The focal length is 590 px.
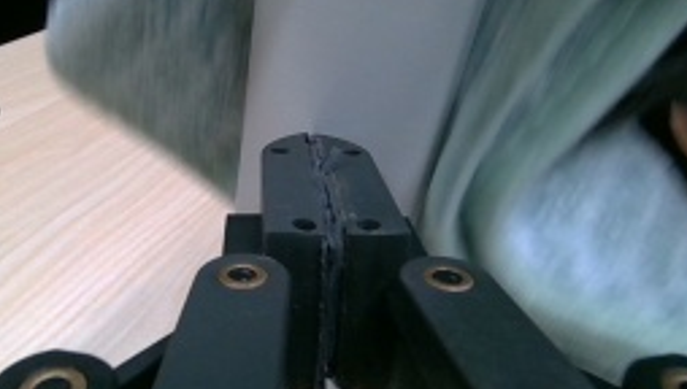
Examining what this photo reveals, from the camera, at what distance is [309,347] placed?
84 millimetres

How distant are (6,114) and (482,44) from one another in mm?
446

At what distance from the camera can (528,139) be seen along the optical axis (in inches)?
4.02

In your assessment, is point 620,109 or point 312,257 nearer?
point 312,257

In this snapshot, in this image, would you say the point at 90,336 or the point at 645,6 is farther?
the point at 90,336

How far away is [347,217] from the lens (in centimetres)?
8.2

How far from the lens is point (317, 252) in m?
0.08

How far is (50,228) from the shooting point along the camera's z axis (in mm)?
345

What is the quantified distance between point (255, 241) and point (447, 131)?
0.04 meters

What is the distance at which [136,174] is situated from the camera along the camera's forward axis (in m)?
0.40

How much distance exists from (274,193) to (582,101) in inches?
2.45

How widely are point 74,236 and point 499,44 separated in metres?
0.32

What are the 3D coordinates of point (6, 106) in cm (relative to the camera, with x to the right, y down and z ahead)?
(-27.3, -7.1, 44.1)

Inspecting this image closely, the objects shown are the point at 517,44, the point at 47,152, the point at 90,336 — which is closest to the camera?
the point at 517,44

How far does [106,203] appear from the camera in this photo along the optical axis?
0.37 m

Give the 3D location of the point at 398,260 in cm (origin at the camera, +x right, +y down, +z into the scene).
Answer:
(0.7, 0.9, 7.9)

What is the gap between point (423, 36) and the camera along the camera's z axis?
3.69 inches

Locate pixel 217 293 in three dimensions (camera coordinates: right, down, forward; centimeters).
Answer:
(-1.4, 1.1, 6.6)

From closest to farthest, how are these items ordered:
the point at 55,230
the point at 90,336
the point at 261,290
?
1. the point at 261,290
2. the point at 90,336
3. the point at 55,230

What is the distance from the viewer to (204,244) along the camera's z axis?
0.36 m

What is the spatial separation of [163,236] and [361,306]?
30.1 cm

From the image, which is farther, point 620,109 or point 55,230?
point 55,230

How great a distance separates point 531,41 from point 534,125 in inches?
0.62
